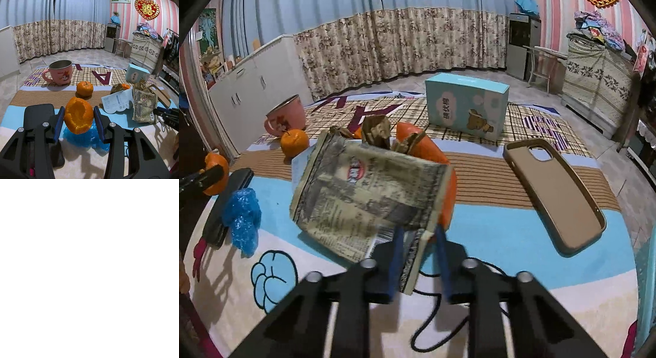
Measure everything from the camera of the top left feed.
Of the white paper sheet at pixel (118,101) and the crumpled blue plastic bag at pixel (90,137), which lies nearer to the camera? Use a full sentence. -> Looking at the white paper sheet at pixel (118,101) and the crumpled blue plastic bag at pixel (90,137), the camera sits closer to the crumpled blue plastic bag.
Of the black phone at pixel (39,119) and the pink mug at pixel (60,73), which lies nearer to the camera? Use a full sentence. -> Looking at the black phone at pixel (39,119) and the pink mug at pixel (60,73), the camera sits closer to the black phone.
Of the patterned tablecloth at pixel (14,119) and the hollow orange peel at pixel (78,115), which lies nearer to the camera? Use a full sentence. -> Looking at the patterned tablecloth at pixel (14,119) and the hollow orange peel at pixel (78,115), the camera sits closer to the hollow orange peel.
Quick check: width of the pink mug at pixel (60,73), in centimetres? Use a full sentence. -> To grasp the pink mug at pixel (60,73), the gripper must open about 10.4 centimetres.
